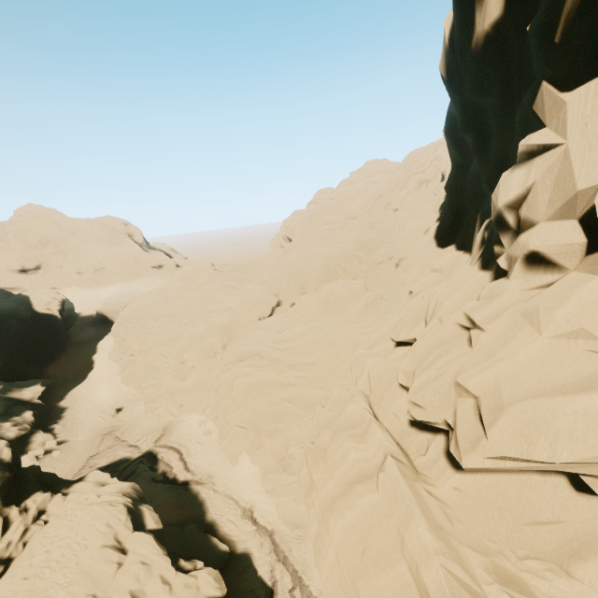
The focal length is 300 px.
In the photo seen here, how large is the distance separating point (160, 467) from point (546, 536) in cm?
3290

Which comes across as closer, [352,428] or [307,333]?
[352,428]

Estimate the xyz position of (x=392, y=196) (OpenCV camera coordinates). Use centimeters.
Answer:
(1203, -1311, 3831)

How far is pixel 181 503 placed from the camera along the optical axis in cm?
2561

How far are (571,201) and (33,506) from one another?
29.1 m

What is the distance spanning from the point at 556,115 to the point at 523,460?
17.9ft

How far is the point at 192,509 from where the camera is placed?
24.8 m

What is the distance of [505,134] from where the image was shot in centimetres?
706

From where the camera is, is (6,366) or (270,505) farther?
(6,366)

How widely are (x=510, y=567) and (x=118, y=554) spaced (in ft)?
65.3

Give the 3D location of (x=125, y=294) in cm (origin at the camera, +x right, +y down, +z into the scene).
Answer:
(-4087, -99, 7050)

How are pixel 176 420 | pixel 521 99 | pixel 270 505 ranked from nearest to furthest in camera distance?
pixel 521 99 < pixel 270 505 < pixel 176 420

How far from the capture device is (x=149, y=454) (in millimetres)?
31531

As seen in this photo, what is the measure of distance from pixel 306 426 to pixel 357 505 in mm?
18285

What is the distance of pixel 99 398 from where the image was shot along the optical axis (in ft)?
143

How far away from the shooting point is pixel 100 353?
54.5 m

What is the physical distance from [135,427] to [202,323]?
14.6 m

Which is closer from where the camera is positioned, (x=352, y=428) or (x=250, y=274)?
(x=352, y=428)

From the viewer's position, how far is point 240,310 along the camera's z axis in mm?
35500

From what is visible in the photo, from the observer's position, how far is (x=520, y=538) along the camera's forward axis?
18.8ft

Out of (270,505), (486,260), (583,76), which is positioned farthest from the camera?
(270,505)

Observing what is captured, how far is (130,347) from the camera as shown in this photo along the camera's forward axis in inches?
1745

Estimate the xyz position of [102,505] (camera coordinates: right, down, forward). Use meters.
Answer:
(-12.56, 13.22, 19.09)
